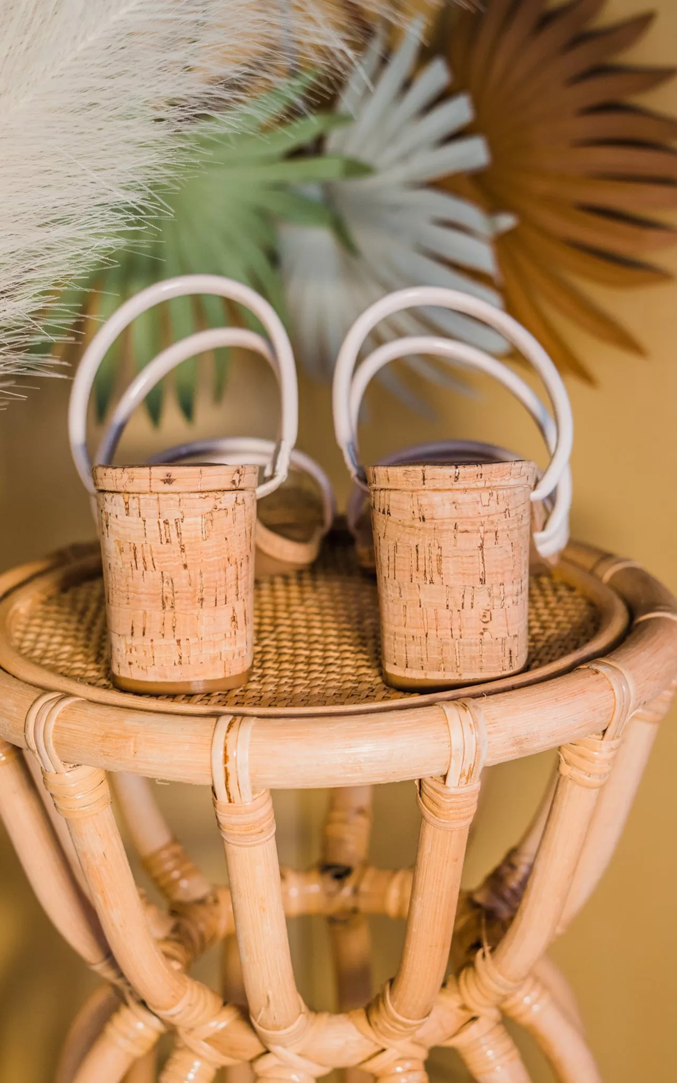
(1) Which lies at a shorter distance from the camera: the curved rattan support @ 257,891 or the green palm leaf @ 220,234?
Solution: the curved rattan support
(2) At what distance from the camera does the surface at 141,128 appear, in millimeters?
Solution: about 451 mm
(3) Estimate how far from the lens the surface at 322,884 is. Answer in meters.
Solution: about 0.663 m
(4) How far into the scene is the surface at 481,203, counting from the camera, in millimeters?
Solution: about 749 mm
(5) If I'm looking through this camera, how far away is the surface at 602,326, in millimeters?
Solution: about 708 mm
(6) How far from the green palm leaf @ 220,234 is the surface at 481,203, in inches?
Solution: about 7.0 in
